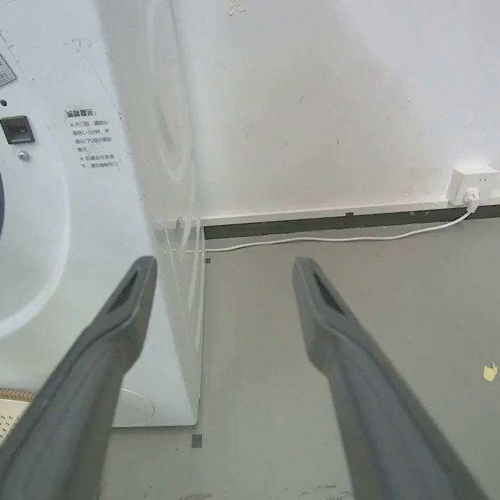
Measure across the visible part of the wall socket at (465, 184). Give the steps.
Real size ≈ 10.8 cm
Opposite edges: (449, 184), (495, 184)
Size in pixels = 495 − 449 = 46 px
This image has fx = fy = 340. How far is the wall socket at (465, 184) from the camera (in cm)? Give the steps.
Depth = focal length × real size / size in pixels = 340 × 10.8 / 46 = 79.8 cm
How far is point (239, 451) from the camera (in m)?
0.506
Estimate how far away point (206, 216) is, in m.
0.929
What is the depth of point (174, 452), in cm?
51.3
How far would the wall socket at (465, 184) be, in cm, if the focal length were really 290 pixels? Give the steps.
Depth = focal length × real size / size in pixels = 290 × 10.8 / 46 = 68.1 cm
